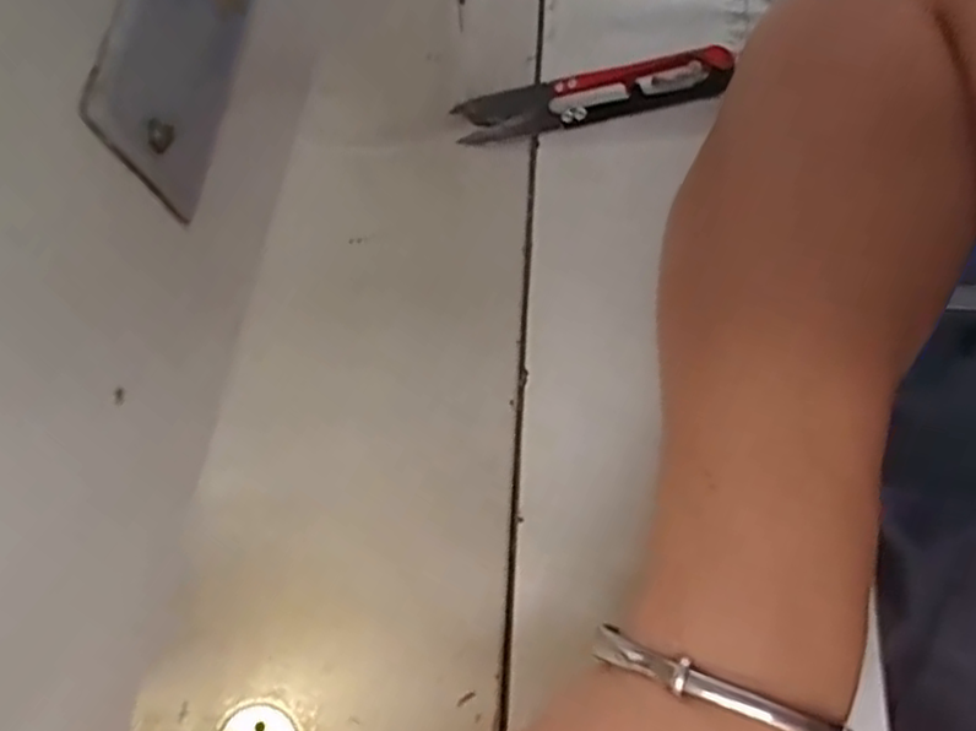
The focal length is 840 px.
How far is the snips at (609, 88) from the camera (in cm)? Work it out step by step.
Edge pixels: (455, 114), (735, 52)
Real size ≈ 11.2 cm
Size in pixels = √((735 - 455)² + (114 - 52)²) = 287 px
Distance from the camera = focal length × real size / size in pixels = 840 × 11.2 / 287 = 32.8 cm
